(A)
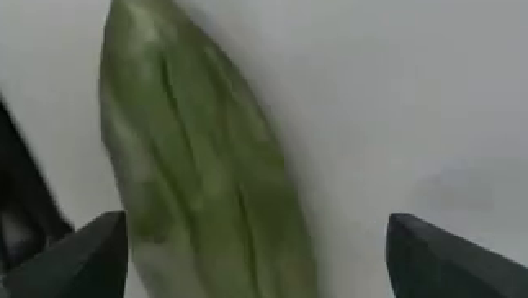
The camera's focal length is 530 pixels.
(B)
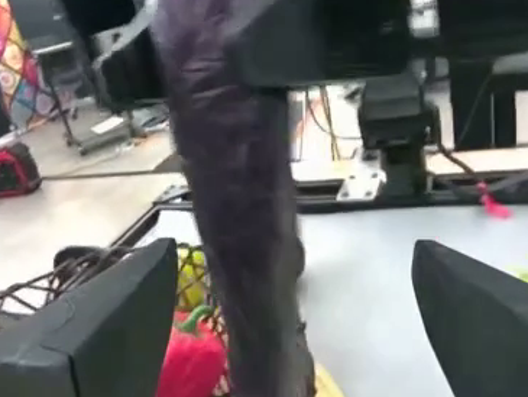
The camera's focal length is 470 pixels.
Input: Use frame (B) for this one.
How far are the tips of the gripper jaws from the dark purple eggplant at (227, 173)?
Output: 2.9 centimeters
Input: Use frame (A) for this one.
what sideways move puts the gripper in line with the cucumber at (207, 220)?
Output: Left 1.1 centimeters
